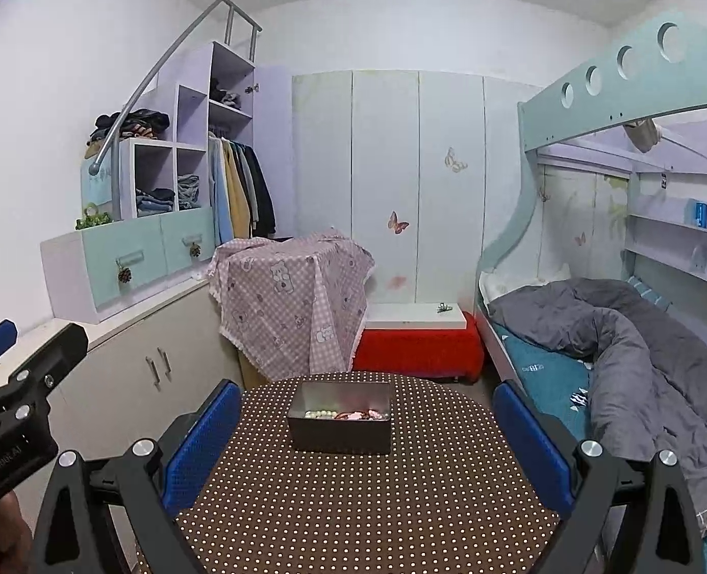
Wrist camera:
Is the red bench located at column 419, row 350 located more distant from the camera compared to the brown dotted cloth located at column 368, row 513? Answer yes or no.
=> yes
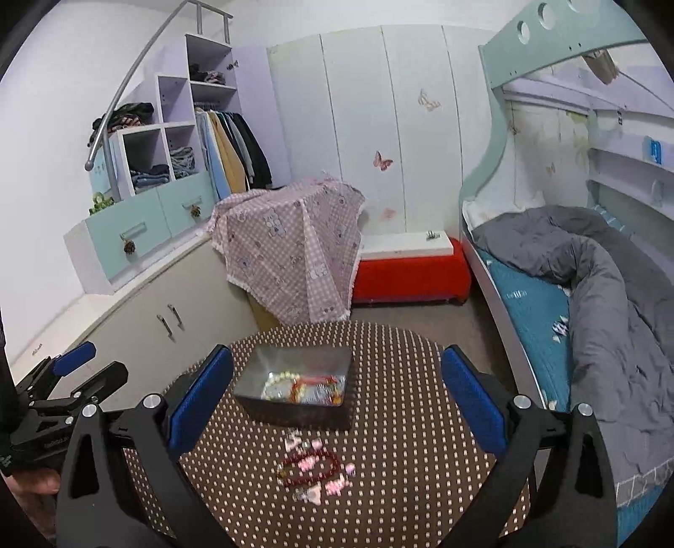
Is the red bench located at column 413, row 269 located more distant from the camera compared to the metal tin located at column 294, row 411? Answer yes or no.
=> yes
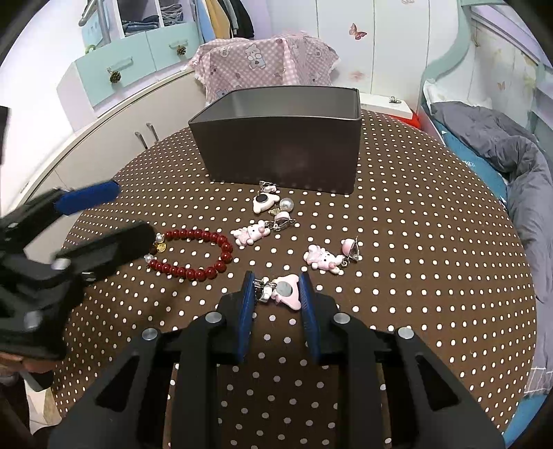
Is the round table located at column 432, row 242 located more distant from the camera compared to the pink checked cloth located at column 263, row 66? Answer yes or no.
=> no
